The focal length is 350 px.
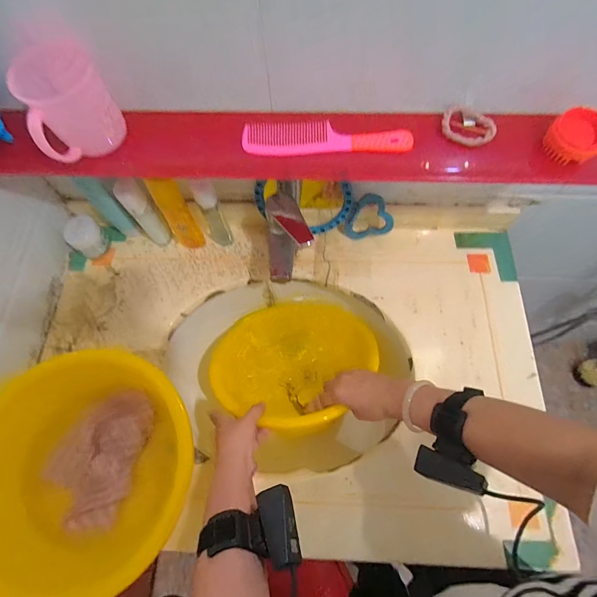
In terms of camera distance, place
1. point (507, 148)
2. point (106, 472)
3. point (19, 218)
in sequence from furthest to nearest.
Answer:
point (19, 218) → point (106, 472) → point (507, 148)

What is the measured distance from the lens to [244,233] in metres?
0.643

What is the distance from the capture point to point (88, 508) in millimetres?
463

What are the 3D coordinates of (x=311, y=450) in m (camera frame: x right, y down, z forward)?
(0.022, 0.265, 0.608)

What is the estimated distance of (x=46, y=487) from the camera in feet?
1.523

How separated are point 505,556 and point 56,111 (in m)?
0.760

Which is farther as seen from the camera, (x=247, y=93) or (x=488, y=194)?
(x=488, y=194)

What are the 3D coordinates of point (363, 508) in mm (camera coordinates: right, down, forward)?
(89, 287, 476)

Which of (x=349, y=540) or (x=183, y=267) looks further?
(x=183, y=267)

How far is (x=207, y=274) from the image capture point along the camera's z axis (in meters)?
0.620

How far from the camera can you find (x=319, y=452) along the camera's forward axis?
60.6cm

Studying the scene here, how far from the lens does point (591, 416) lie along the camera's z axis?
1267 millimetres

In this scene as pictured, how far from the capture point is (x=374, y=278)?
611mm

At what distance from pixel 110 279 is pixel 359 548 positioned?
577 mm

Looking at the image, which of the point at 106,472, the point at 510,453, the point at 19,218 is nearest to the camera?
the point at 510,453

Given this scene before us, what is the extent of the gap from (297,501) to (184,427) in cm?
18.9

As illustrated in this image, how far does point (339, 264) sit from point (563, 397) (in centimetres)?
117.2

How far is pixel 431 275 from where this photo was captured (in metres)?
0.610

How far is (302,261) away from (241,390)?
0.875ft

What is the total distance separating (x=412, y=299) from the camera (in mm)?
592

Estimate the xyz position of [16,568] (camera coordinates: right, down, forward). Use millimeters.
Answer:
(-325, 311, 401)

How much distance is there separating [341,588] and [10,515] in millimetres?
847
